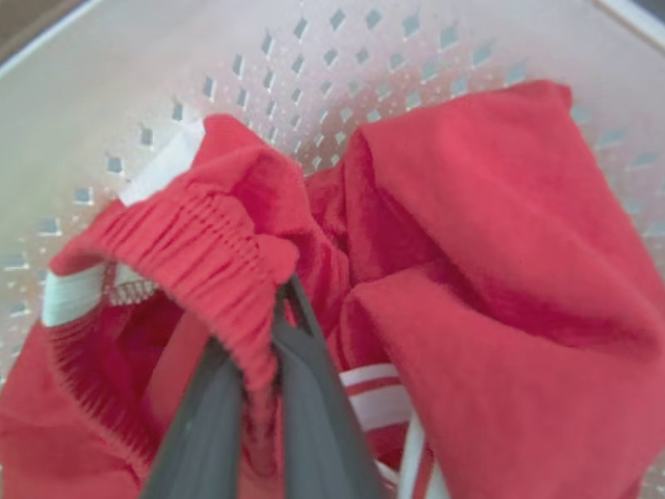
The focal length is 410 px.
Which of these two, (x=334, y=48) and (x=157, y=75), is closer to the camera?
(x=157, y=75)

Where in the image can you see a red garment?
[219,239]

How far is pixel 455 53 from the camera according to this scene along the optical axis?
0.137 metres

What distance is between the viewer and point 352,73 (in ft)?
0.485

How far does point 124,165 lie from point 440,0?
0.106m

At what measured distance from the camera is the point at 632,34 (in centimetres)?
11.6

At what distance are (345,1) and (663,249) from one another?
0.408 ft

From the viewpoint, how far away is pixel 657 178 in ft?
0.434

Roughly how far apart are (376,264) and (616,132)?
3.09 inches

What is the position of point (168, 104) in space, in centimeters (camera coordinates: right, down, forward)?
(-4.9, -4.4, 11.7)

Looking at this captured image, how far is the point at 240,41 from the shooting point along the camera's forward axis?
0.123 metres

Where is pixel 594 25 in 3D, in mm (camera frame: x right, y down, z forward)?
(68, -59, 118)

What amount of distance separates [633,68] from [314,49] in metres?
0.089

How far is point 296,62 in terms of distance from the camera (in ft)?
0.459

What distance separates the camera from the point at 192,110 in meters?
0.125

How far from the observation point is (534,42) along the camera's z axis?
0.127 metres
